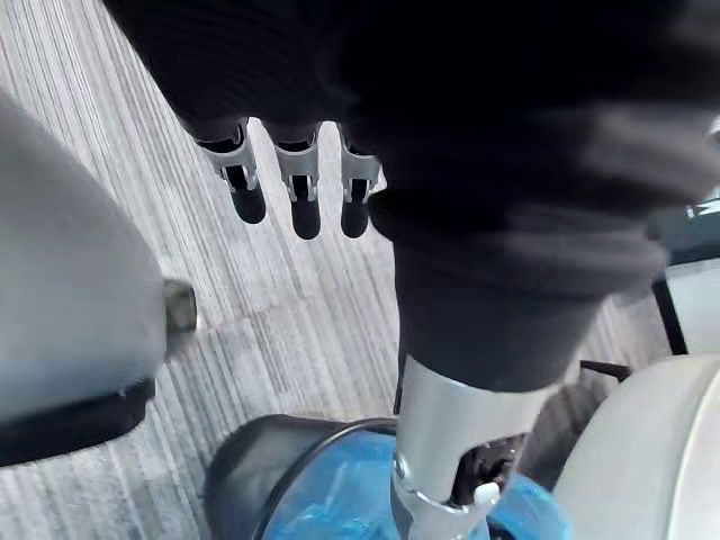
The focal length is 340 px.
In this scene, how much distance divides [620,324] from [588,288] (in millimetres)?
1314

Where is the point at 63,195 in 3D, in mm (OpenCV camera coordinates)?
(-140, -39, 155)

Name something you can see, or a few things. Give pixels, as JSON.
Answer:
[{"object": "small bin", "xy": [243, 484]}]

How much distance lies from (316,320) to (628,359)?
1096 millimetres

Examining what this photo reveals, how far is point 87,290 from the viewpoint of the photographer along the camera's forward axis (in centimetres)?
15.0

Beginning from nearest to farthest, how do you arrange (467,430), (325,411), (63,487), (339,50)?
1. (339,50)
2. (467,430)
3. (63,487)
4. (325,411)

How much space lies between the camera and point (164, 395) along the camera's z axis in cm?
39.7

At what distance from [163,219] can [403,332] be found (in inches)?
17.72

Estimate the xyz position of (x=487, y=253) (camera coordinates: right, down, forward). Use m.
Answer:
(0.021, -0.005, 0.058)

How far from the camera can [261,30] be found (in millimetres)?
56

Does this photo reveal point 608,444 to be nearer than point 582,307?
No

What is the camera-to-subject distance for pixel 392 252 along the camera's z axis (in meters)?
0.631

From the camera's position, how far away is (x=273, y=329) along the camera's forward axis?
0.480m

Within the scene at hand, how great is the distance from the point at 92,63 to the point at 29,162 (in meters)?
0.409

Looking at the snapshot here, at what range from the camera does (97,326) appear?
152 millimetres

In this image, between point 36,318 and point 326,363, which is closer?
point 36,318

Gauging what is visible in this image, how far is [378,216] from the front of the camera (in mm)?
73

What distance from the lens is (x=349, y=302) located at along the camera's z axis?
55.9cm
